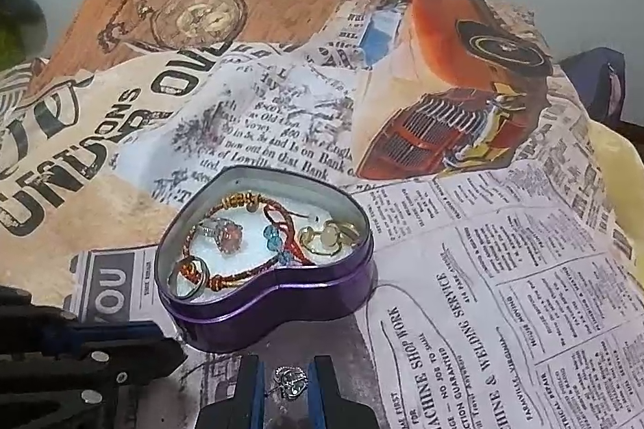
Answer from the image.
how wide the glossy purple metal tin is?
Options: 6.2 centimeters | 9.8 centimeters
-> 9.8 centimeters
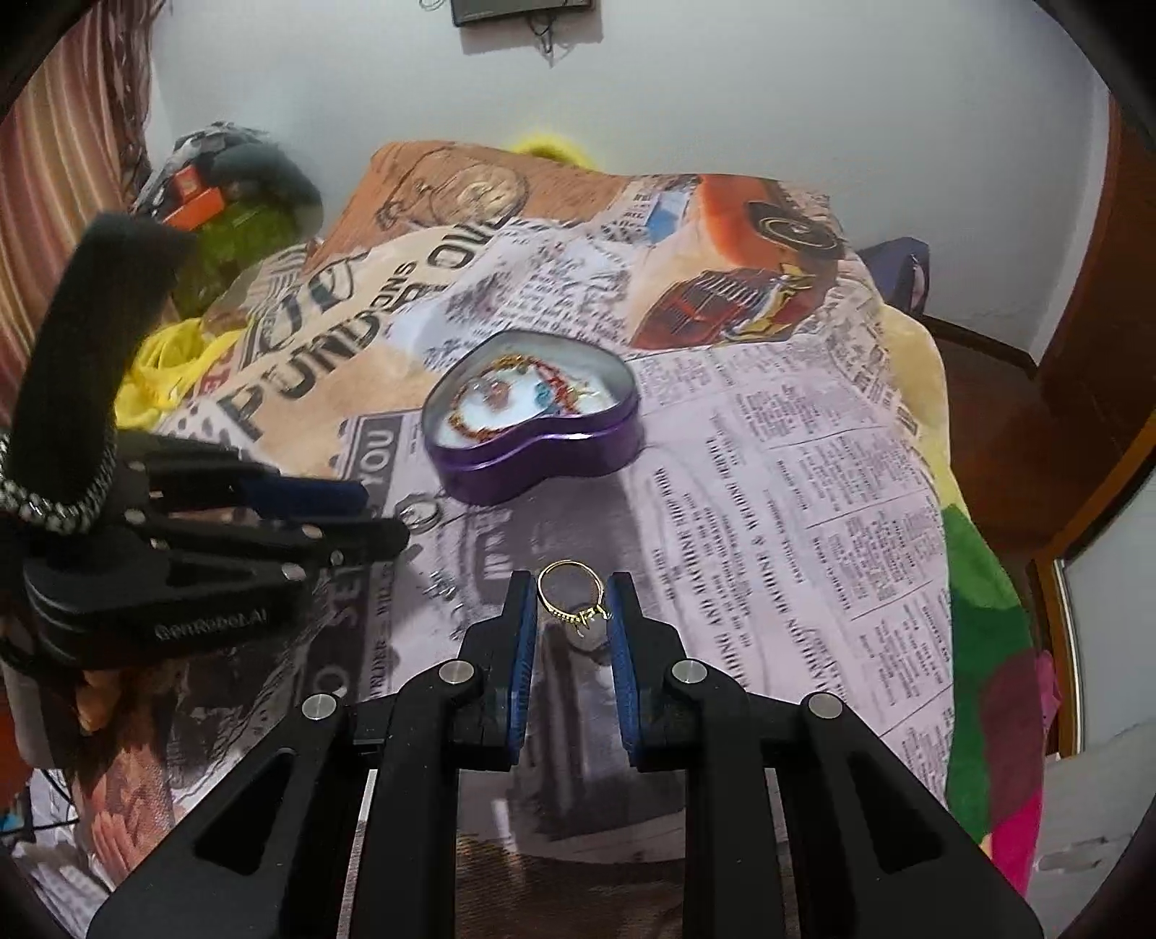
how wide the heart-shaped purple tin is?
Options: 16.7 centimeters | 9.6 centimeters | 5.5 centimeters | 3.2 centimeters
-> 9.6 centimeters
